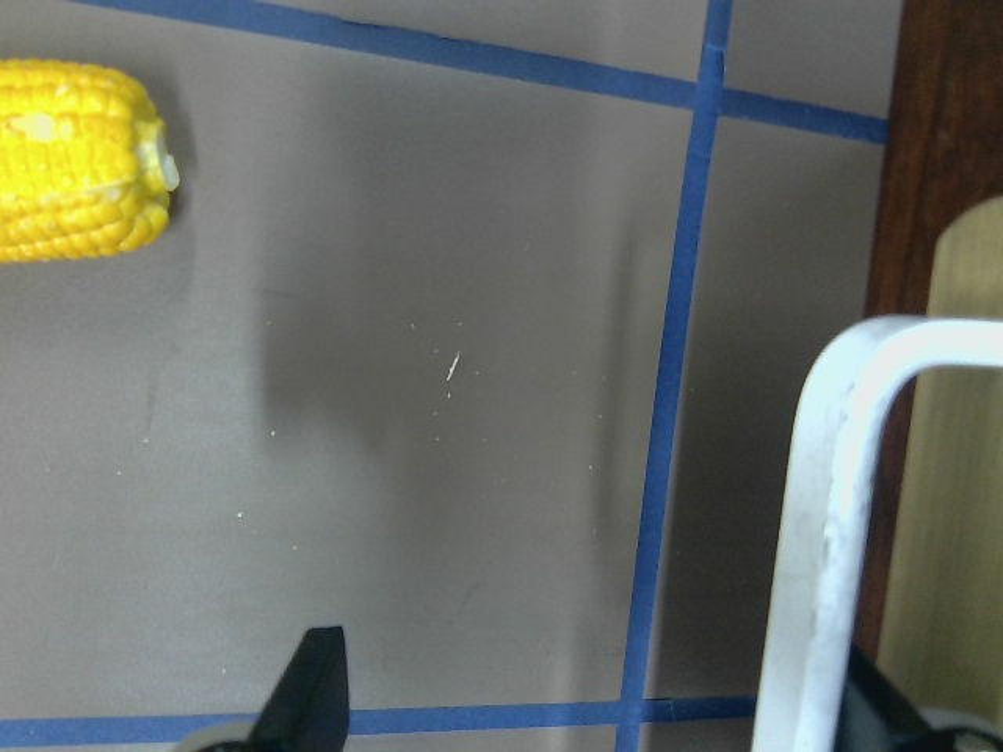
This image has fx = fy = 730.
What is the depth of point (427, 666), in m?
0.29
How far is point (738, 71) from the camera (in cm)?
27.5
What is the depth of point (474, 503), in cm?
28.4
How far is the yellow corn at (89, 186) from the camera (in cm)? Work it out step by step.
True size: about 5.8 cm
Edge pixels: (89, 65), (89, 257)
Apparent size = 257 - 65 = 192 px
Distance = focal length * true size / apparent size = 730 * 5.8 / 192 = 22.1 cm
